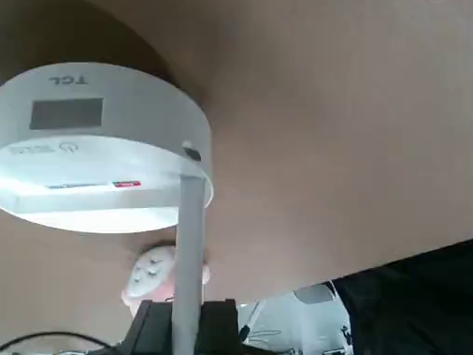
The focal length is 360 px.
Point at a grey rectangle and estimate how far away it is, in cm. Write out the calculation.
Pixel: (72, 113)
Edge pixels: (32, 115), (102, 112)
Apparent size = √((102 − 32)² + (115 − 112)²) = 70 px
Real size ≈ 2.7 cm
Distance from the camera = focal length × real size / apparent size = 360 × 2.7 / 70 = 13.9 cm
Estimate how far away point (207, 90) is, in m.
0.20
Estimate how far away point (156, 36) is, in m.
0.17
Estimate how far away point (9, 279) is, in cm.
42.4
